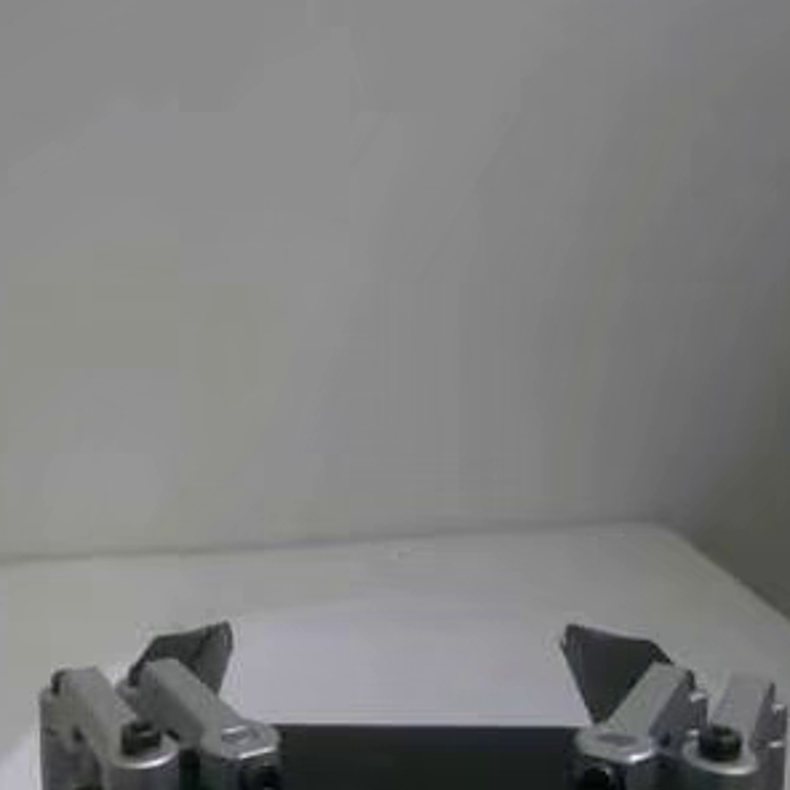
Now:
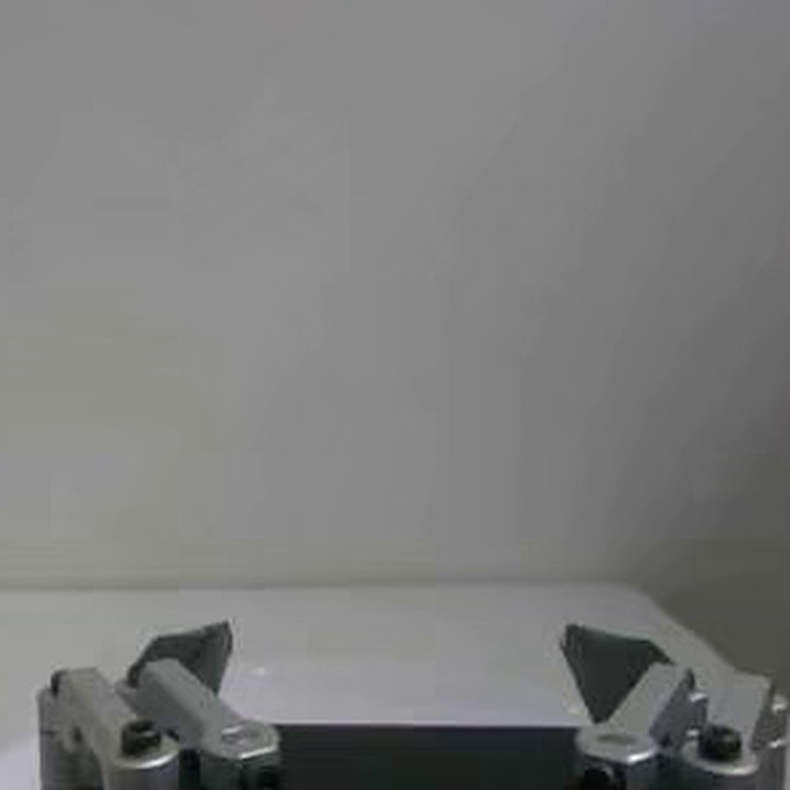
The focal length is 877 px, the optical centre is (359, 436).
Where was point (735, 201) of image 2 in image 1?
[733, 149]
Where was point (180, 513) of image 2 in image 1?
[232, 482]
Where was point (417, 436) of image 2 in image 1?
[444, 396]
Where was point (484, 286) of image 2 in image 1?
[496, 252]
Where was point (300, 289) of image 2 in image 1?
[324, 269]
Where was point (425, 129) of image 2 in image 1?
[429, 110]
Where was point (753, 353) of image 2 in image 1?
[762, 293]
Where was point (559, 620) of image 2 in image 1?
[585, 557]
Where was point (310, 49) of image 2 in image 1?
[316, 46]
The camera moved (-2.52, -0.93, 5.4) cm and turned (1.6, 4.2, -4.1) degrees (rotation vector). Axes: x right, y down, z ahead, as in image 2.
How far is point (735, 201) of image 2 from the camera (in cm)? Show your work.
In image 1: (733, 149)
Lens distortion: small
Without the rotation = (733, 149) rotated by (-1.6, -4.2, 4.1) degrees = (674, 208)
Parallax in x = 674 - 735 = -61 px
Pixels from centre = 674 - 359 = 315 px
Depth = (focal length * move right - pixels from centre * move ahead) / parallax = (877 * (-2.52) - 315 * 5.4) / (-61) = (-2210.04 - 1701) / (-61) = -3911.04 / (-61) = 64.1 cm
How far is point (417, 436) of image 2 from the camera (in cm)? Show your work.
In image 1: (444, 396)
Lens distortion: small
Without the rotation = (444, 396) rotated by (-1.6, -4.2, 4.1) degrees = (381, 424)
Parallax in x = 381 - 417 = -36 px
Pixels from centre = 381 - 359 = 22 px
Depth = (focal length * move right - pixels from centre * move ahead) / parallax = (877 * (-2.52) - 22 * 5.4) / (-36) = (-2210.04 - 118.8) / (-36) = -2328.84 / (-36) = 64.7 cm
